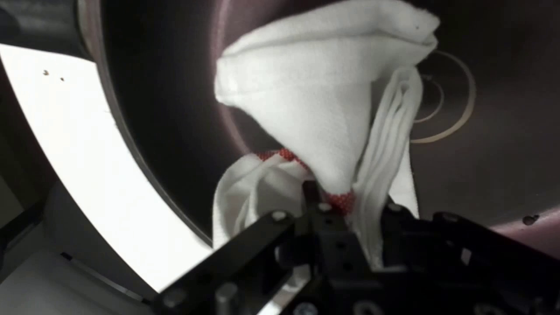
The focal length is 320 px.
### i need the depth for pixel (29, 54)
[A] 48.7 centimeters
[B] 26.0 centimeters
B

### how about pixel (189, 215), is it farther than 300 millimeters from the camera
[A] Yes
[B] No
B

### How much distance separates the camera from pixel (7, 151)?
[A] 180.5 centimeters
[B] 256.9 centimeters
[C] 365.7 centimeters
A

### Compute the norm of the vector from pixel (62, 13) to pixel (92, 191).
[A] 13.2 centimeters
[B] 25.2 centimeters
B

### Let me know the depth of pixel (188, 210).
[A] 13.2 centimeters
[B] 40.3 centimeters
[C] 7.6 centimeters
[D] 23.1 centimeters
D

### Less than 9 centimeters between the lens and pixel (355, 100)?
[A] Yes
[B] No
B

